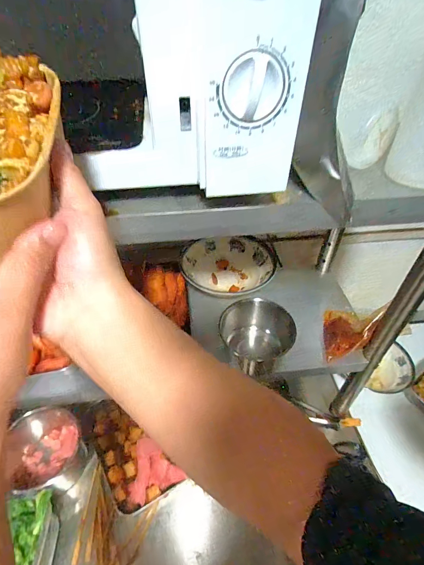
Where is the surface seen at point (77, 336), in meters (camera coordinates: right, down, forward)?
(-0.085, 0.034, 0.199)

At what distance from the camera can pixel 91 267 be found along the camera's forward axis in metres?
0.20

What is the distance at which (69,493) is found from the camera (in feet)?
2.13

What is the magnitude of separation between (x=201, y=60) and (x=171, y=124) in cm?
5.6

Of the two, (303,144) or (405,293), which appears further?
(405,293)

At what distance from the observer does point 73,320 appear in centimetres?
19.6

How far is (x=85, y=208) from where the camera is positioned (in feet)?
0.67

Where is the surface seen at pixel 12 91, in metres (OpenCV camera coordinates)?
(-0.126, -0.121, 0.199)

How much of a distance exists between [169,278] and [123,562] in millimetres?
536

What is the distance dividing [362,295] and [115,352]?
82.8cm

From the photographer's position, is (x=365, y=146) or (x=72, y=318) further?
(x=365, y=146)

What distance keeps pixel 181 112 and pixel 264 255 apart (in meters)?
0.50

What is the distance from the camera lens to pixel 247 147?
10.73 inches

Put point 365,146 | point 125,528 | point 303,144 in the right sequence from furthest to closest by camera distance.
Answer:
point 125,528 > point 365,146 > point 303,144

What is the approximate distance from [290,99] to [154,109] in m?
0.12

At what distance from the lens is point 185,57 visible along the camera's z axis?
24.9 centimetres

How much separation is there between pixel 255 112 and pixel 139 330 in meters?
0.19

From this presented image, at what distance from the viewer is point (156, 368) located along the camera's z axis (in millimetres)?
211

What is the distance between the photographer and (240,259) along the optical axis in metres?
0.77

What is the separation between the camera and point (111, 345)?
0.669 ft

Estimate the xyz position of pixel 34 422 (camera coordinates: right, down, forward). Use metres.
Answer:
(-0.365, 0.287, 0.645)

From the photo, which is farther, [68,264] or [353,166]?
[353,166]

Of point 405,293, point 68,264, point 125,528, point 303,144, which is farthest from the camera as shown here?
point 125,528
